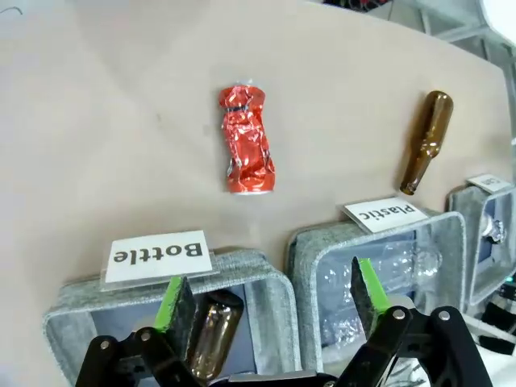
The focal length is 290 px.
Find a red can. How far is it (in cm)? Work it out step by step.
Location: (251, 175)
Edge pixels: (241, 85), (252, 193)
Size in the image = sqrt((252 - 241)**2 + (193 - 85)**2) = 109 px
True size ~ 11.9 cm
Distance from the camera = focal length * true size / size in the image = 290 * 11.9 / 109 = 31.7 cm
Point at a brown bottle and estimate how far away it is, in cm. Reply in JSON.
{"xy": [438, 106], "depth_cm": 41.1}
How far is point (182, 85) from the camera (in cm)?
32.3
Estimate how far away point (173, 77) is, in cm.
31.8
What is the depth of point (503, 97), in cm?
58.1
